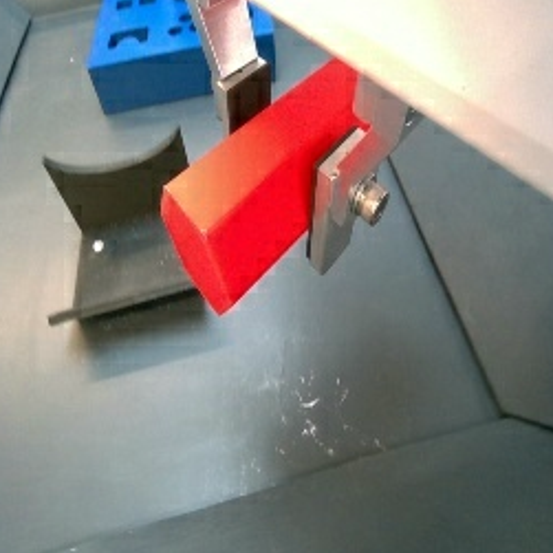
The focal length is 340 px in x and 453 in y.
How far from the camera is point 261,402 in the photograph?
0.266 meters

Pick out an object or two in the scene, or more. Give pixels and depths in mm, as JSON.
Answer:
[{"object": "board", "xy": [159, 49], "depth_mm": 411}]

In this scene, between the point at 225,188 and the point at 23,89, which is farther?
the point at 23,89

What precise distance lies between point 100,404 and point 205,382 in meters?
0.086

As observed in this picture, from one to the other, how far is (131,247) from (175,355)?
0.101 meters

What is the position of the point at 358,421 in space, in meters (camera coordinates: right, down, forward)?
(0.060, 0.081, 0.255)

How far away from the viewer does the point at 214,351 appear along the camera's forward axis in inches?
11.27

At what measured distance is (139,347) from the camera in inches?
11.47

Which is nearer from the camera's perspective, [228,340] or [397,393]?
[397,393]

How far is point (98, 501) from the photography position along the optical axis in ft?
0.784

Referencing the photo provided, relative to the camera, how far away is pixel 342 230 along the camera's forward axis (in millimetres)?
125

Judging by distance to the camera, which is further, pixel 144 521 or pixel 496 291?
pixel 496 291

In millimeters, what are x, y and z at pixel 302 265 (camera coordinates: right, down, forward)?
(24, -8, 321)

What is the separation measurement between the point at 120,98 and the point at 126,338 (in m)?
0.262

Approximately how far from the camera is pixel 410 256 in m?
0.318

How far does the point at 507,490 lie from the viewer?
191mm

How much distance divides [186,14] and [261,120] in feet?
1.350

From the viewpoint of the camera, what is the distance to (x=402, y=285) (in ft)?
1.000
